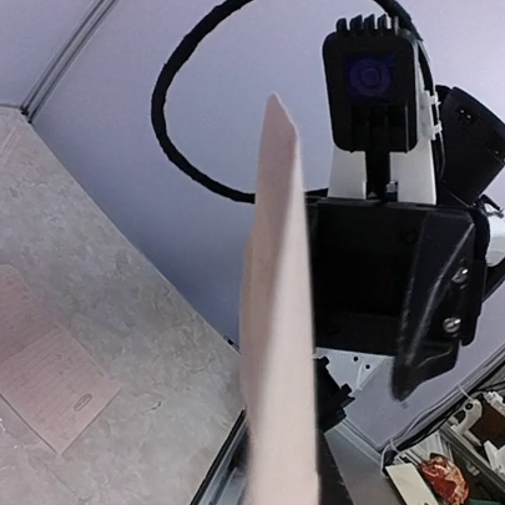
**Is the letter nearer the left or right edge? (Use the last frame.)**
left

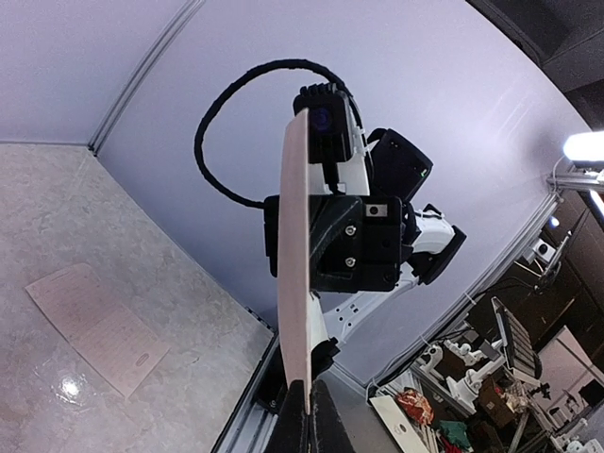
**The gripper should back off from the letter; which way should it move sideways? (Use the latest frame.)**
right

